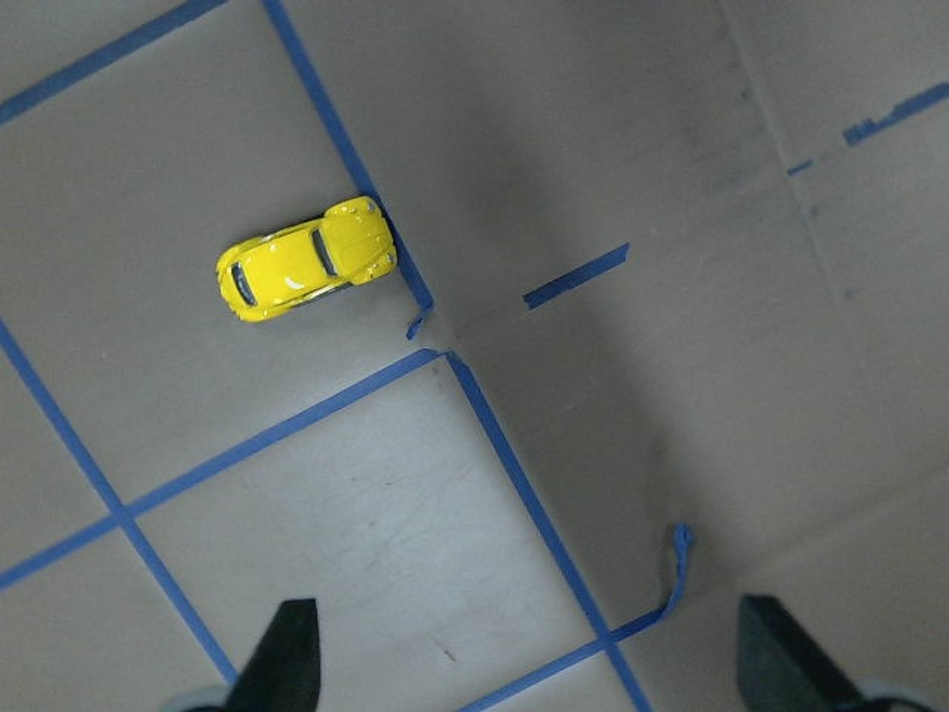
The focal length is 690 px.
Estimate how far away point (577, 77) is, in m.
0.417
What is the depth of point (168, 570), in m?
0.461
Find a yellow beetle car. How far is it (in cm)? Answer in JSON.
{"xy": [282, 270], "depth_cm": 39.1}
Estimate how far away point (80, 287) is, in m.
0.424
